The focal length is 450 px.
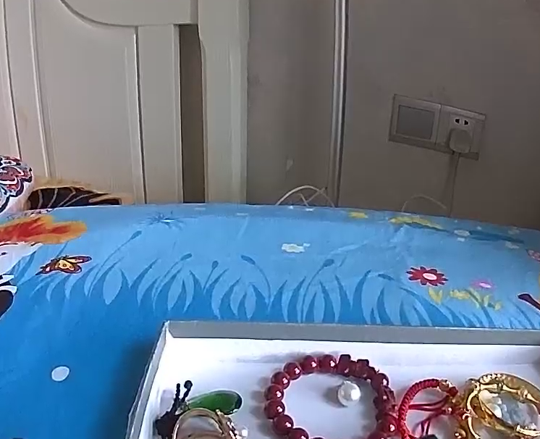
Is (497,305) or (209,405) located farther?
(497,305)

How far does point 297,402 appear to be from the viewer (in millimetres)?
244

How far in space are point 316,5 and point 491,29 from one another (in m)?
0.313

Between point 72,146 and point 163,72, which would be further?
point 72,146

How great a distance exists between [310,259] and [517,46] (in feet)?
2.040

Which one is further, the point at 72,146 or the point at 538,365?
the point at 72,146

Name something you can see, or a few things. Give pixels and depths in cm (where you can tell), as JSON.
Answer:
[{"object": "single loose white pearl", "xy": [348, 393], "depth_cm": 24.2}, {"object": "red braided cord bracelet", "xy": [425, 414]}]

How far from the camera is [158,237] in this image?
421 millimetres

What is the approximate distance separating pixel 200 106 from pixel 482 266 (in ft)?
1.930

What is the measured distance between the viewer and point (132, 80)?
2.633 ft

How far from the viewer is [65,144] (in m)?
0.879

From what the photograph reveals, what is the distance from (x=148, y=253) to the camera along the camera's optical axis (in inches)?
15.60

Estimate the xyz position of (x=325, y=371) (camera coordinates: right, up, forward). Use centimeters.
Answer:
(3.6, -9.3, 26.5)

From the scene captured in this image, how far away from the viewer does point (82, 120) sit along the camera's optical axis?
85.1 centimetres

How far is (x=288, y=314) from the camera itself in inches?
13.03

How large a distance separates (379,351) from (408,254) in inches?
7.12

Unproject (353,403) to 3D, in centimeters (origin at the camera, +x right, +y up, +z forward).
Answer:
(5.1, -10.5, 24.3)

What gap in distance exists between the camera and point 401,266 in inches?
16.09
